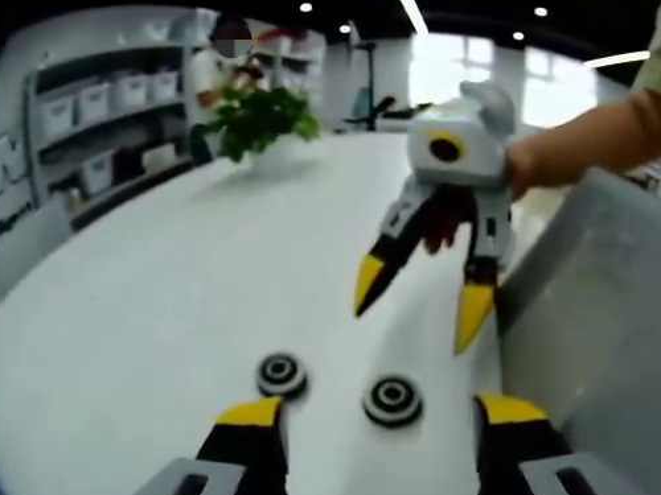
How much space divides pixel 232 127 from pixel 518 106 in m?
4.811

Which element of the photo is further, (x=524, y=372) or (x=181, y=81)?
(x=181, y=81)

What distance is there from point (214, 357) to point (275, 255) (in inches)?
7.51

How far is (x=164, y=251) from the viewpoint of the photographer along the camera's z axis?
46.3 cm

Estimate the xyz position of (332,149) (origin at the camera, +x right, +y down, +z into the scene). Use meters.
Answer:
(-0.001, -0.424, 1.173)

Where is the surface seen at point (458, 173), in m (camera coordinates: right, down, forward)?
(0.094, -0.057, 0.191)

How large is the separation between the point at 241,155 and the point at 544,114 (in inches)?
196.91

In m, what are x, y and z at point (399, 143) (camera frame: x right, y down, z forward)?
(0.324, -0.518, 1.285)

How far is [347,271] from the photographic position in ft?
1.169

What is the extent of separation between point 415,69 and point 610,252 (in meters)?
4.975

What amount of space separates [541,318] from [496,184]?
15.5 centimetres

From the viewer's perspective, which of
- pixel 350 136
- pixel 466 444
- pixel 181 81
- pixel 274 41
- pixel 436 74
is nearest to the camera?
pixel 466 444

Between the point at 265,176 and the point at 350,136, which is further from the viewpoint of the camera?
the point at 350,136

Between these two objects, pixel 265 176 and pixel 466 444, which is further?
pixel 265 176

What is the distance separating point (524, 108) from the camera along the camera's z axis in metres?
3.480

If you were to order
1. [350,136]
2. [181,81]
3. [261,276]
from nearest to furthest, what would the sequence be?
1. [261,276]
2. [350,136]
3. [181,81]

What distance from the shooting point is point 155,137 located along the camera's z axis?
2135 millimetres

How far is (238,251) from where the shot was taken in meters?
0.431

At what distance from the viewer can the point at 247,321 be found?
28.9 cm

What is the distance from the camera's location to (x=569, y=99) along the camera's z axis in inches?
118.53

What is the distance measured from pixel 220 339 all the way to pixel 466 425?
0.797 ft

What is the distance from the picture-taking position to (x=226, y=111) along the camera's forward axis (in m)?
0.730

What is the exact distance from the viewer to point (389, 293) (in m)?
0.309
